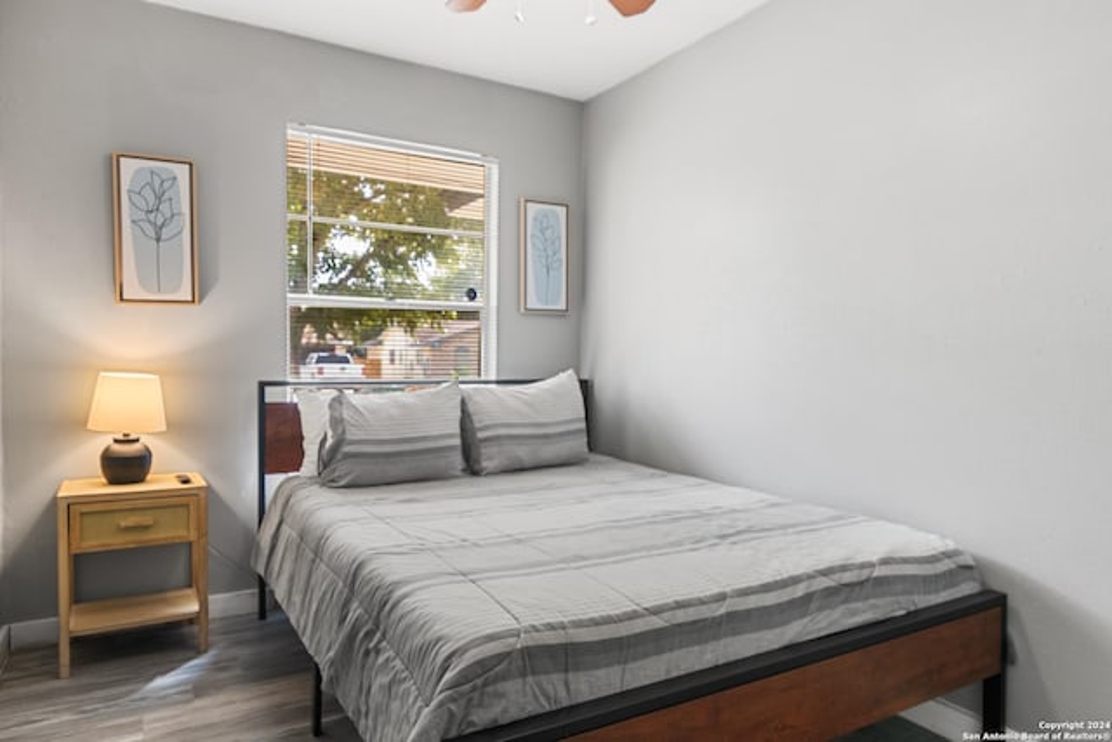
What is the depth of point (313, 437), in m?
2.924
